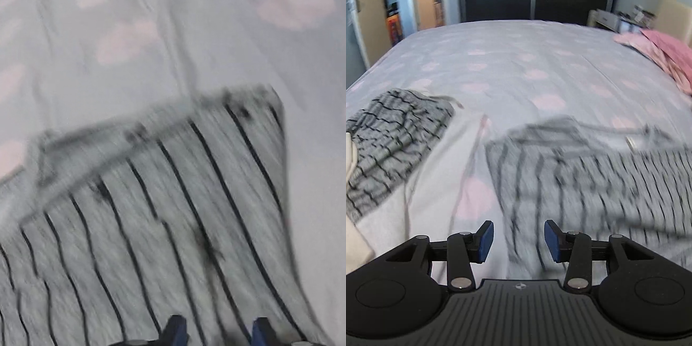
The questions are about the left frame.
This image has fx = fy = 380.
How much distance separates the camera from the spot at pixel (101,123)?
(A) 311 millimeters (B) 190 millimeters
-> (A)
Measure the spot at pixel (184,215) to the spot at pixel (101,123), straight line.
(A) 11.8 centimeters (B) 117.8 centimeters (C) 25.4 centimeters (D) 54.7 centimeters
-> (A)
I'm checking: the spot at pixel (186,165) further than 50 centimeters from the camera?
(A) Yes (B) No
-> (B)
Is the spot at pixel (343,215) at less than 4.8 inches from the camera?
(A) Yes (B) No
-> (B)
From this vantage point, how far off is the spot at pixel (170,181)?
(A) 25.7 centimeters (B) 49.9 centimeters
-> (A)
